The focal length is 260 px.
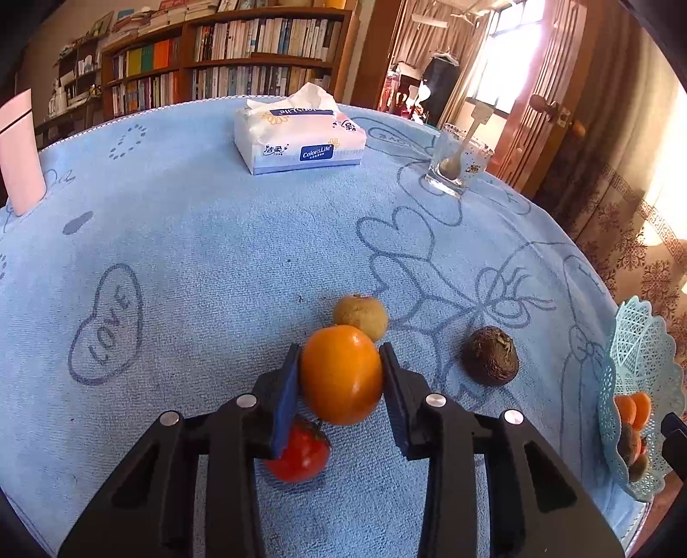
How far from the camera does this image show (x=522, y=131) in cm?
77.0

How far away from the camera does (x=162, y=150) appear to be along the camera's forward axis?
225 millimetres

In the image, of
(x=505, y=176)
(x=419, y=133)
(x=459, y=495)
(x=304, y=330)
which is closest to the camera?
(x=459, y=495)

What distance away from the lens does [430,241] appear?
0.689 ft

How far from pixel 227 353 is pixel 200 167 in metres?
0.193

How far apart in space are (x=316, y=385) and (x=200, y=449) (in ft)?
0.167

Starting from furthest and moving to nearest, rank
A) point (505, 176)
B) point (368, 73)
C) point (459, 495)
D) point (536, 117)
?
1. point (368, 73)
2. point (505, 176)
3. point (536, 117)
4. point (459, 495)

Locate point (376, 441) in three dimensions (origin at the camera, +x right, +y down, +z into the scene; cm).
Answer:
(1.7, 7.4, 10.8)

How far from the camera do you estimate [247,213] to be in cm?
18.4

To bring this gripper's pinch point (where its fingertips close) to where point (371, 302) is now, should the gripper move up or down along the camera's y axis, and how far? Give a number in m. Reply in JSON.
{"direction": "up", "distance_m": 0.025}

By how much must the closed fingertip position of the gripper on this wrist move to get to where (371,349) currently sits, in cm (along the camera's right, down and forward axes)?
(1.3, -0.8, -2.5)

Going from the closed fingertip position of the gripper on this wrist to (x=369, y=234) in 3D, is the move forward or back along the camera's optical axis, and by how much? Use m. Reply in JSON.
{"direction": "forward", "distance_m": 0.065}

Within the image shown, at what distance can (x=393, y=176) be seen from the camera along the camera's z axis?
0.901 ft

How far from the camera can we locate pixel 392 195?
239mm

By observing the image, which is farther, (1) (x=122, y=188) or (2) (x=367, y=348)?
(1) (x=122, y=188)

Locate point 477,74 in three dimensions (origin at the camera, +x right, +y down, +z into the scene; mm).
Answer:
(2099, -3196, 2690)

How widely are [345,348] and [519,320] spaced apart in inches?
6.39

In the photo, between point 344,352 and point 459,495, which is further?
point 344,352

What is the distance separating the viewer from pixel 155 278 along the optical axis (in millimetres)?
133

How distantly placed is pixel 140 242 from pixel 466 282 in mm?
244

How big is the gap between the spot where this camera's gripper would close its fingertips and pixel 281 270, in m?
0.062

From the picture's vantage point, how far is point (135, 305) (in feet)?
0.393

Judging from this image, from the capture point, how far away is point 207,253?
0.505 ft

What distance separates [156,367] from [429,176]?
32.5 centimetres

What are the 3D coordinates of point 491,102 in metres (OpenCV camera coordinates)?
(2.003, -2.399, 2.465)

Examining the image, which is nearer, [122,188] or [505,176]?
[122,188]

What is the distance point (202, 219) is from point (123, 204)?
9.0 cm
